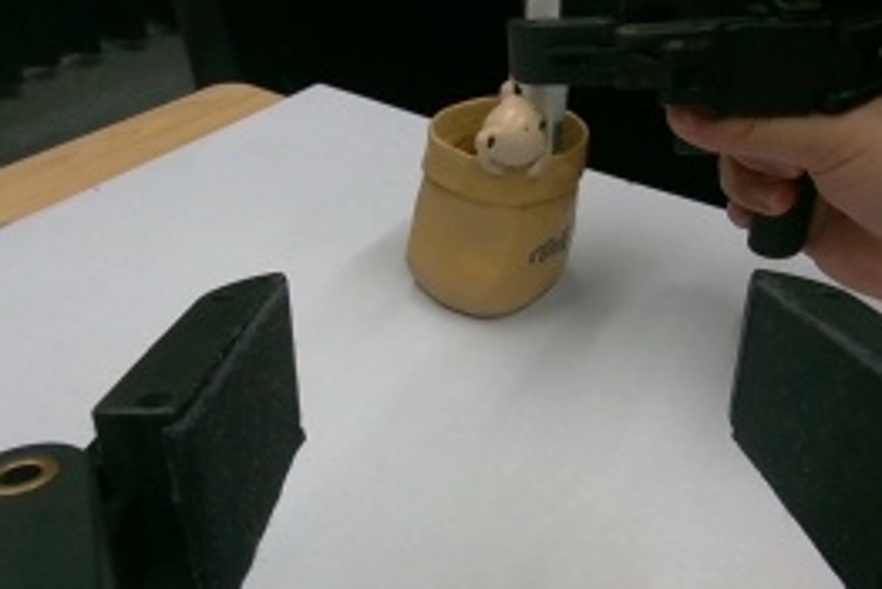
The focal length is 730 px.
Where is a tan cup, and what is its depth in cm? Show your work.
Location: (489, 233)
Opposite edges: (420, 195), (572, 223)
Size in pixels = sqrt((572 - 420)^2 + (223 - 195)^2) = 155 px
True size: about 7.0 cm
Depth = focal length * true size / size in pixels = 730 * 7.0 / 155 = 33.0 cm
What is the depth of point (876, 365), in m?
0.082
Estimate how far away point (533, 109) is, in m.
0.286
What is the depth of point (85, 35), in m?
2.213
